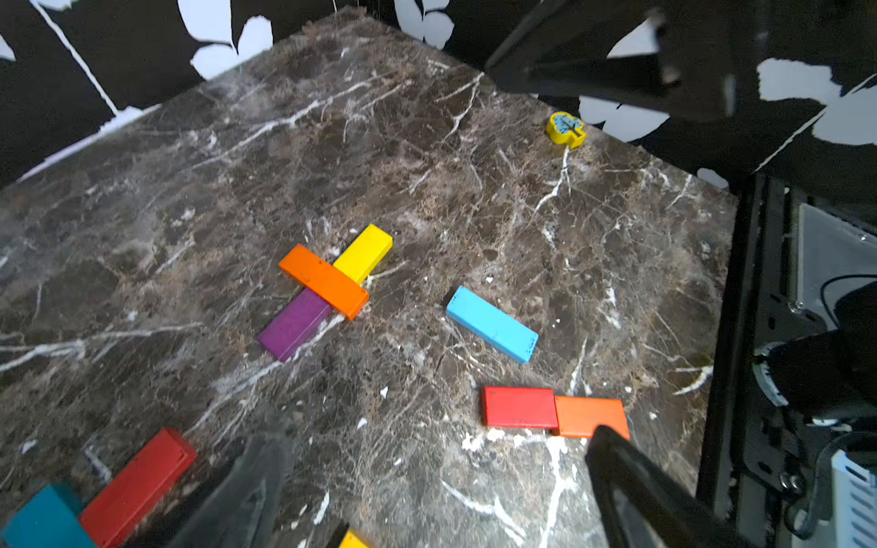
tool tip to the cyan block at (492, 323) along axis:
6.9 in
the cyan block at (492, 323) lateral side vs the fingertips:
right
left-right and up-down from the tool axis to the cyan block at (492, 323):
2.3 in to the right; 3.5 in down
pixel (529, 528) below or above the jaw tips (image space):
below
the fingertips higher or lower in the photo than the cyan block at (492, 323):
lower
